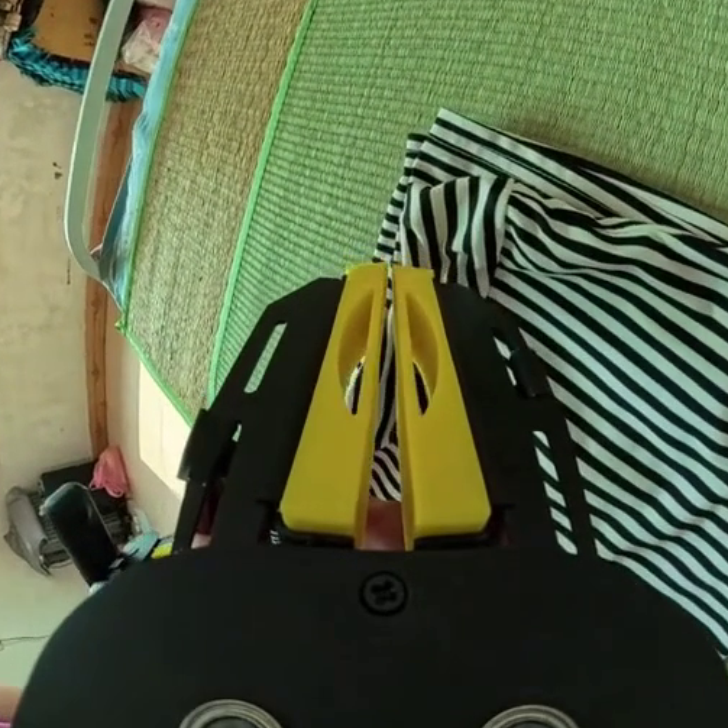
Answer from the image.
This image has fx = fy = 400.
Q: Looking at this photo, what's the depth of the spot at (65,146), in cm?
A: 200.1 centimetres
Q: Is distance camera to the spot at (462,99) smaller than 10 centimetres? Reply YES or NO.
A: NO
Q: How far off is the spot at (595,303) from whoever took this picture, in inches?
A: 5.9 inches
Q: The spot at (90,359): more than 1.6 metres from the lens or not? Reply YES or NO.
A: YES
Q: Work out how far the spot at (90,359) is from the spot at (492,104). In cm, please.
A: 383.3 centimetres
